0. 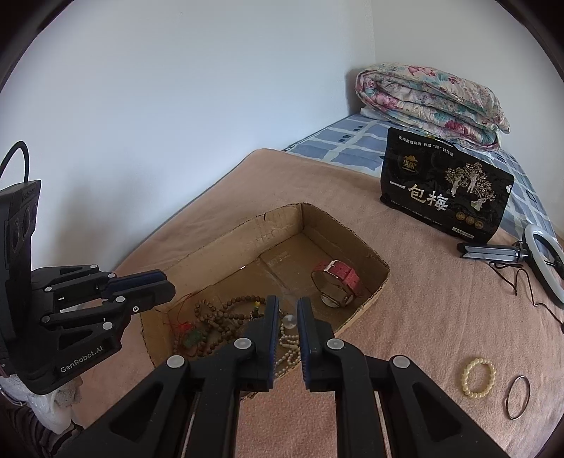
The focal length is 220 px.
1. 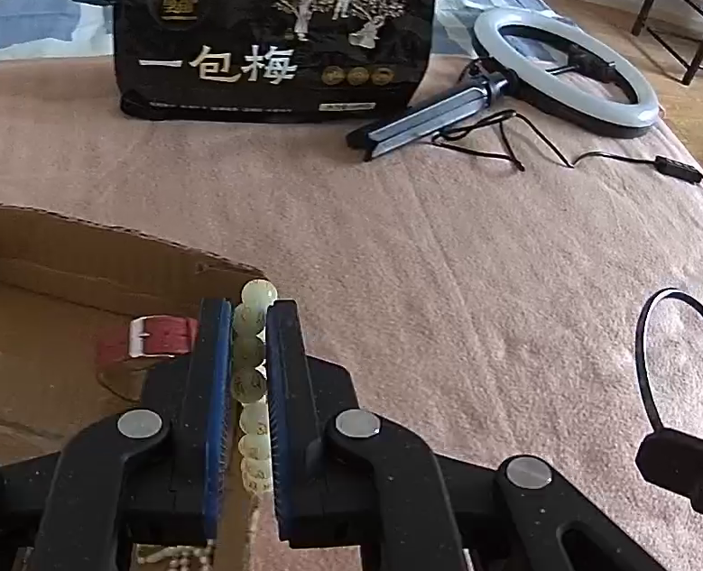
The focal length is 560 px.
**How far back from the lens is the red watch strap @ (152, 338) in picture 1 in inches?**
roughly 9 in

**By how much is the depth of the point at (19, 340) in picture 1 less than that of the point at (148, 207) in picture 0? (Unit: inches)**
5 in

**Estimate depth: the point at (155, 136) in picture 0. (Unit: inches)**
roughly 13 in

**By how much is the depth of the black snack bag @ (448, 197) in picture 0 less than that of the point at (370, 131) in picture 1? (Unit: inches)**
5 in

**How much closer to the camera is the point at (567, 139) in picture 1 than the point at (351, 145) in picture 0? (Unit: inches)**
4 in

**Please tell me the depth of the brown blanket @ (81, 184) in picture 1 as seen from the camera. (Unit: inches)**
roughly 13 in

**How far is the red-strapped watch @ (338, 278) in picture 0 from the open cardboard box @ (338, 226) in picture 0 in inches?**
roughly 3 in

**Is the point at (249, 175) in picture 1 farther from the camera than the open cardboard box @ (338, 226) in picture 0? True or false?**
true

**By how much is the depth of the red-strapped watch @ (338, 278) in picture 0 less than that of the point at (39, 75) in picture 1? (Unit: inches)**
6 in

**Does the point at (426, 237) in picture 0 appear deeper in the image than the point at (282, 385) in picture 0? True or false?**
true

